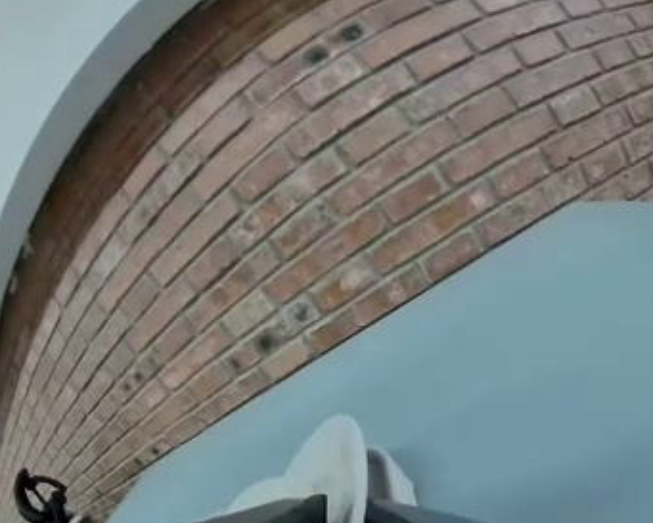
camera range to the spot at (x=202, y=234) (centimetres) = 54.7
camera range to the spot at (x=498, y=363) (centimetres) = 20.2
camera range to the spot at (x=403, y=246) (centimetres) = 50.1
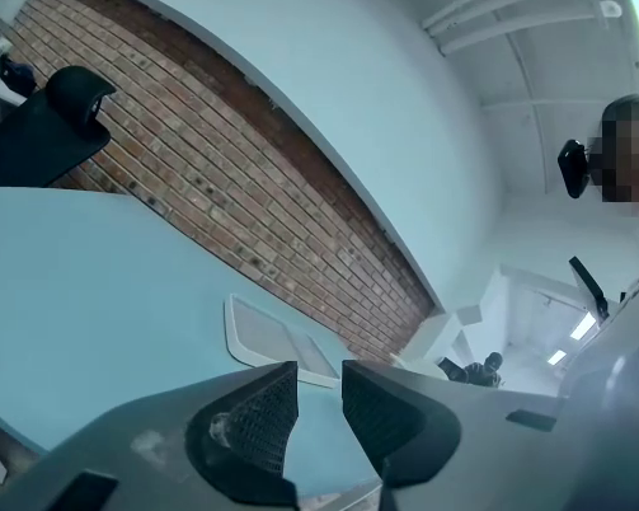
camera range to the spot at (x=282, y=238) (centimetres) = 90.0
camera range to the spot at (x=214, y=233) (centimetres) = 75.9
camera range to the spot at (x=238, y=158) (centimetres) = 73.8
